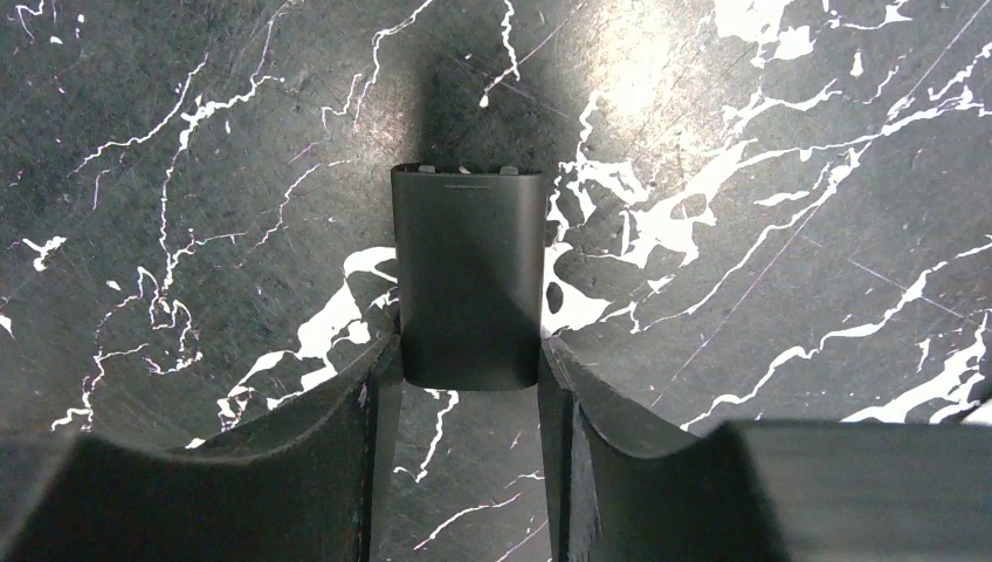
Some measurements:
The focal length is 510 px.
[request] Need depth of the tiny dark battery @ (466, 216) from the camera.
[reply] 11.8 centimeters
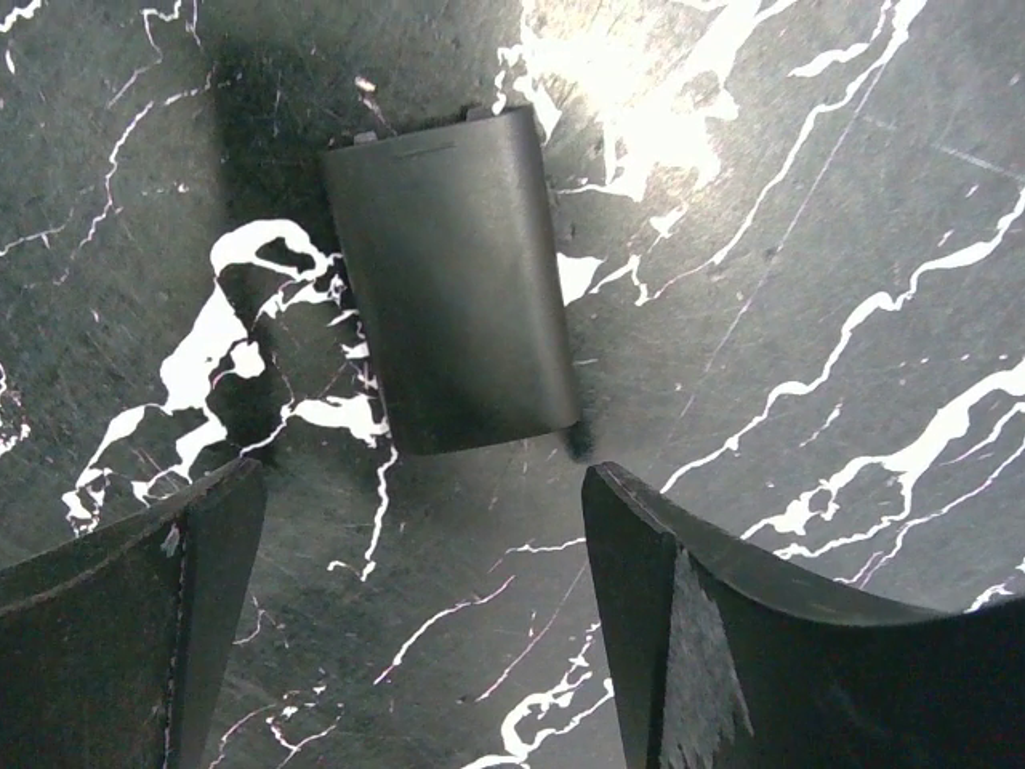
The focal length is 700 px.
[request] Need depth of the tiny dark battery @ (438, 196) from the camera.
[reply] 12.5 centimeters
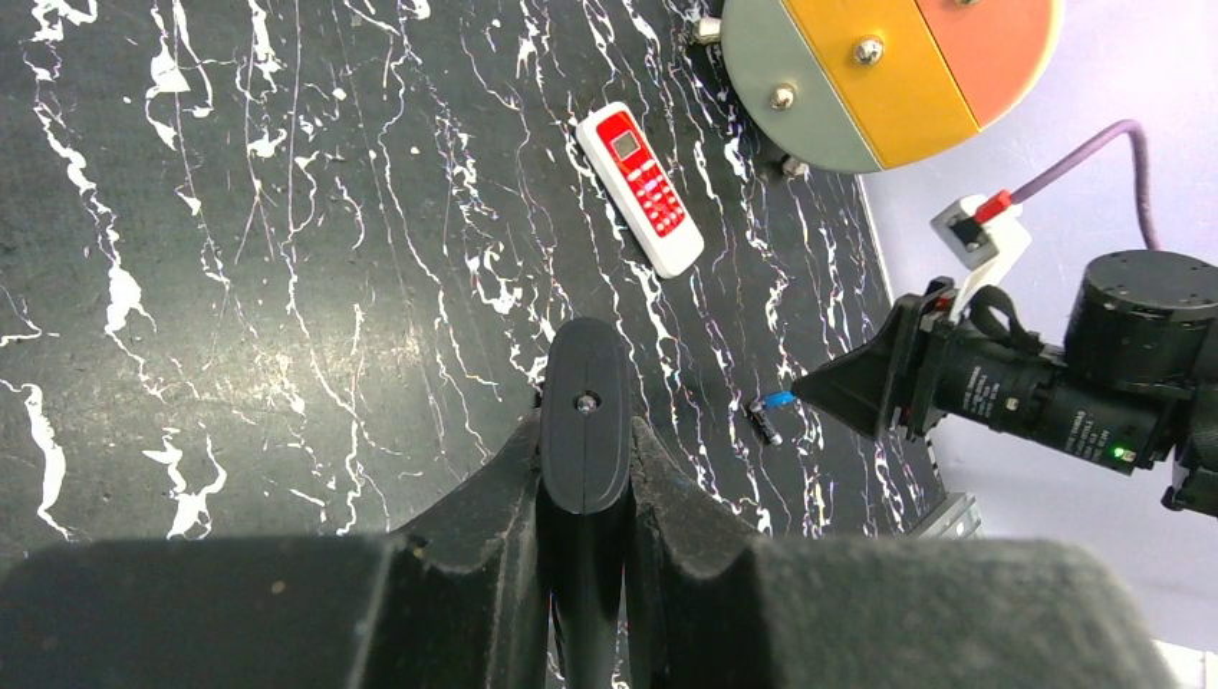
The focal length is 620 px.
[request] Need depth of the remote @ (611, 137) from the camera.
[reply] 45.1 centimeters
